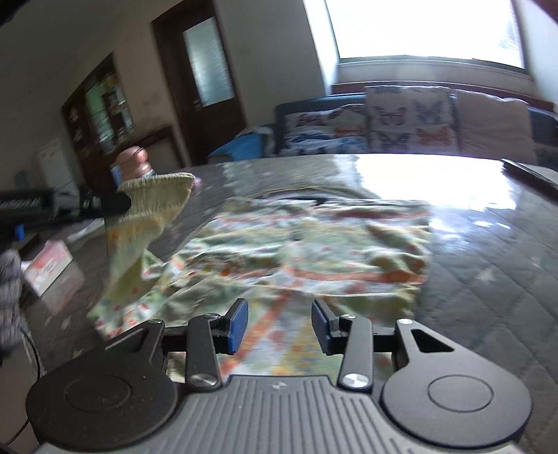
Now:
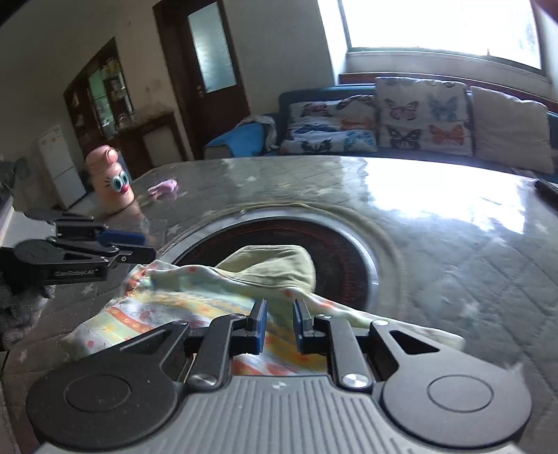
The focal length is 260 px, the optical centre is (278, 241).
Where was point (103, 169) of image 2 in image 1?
[132, 168]
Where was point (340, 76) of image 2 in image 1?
[332, 86]
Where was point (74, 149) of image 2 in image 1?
[72, 164]
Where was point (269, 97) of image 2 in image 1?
[265, 109]
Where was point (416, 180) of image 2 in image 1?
[402, 167]
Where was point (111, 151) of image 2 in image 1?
[140, 152]
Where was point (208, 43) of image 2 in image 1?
[205, 58]
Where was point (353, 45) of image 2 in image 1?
[342, 56]
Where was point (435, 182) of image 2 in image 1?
[417, 168]
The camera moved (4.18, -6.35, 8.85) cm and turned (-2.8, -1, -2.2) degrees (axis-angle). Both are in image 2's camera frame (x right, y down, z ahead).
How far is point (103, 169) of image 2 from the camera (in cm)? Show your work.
Match in image 1: (132, 168)
Lens distortion: too large to triangulate
Depth by eye ~ 45.6 cm
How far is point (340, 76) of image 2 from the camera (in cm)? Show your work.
Match in image 1: (332, 86)
Lens distortion: too large to triangulate
Depth by eye ~ 169.7 cm
